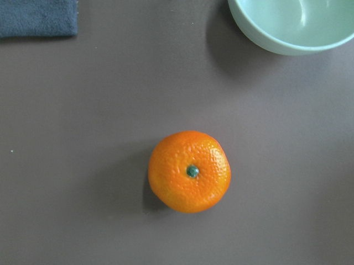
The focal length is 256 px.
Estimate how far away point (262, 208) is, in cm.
25.7
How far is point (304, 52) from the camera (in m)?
0.217
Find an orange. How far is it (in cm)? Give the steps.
Location: (189, 171)
Endpoints: (150, 185), (227, 159)
Size in pixels = √((227 − 150)² + (185 − 159)²) = 81 px
Physical size ≈ 6.7 cm
Depth = focal length × physical size ÷ size in pixels = 256 × 6.7 ÷ 81 = 21.2 cm
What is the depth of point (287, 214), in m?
0.258
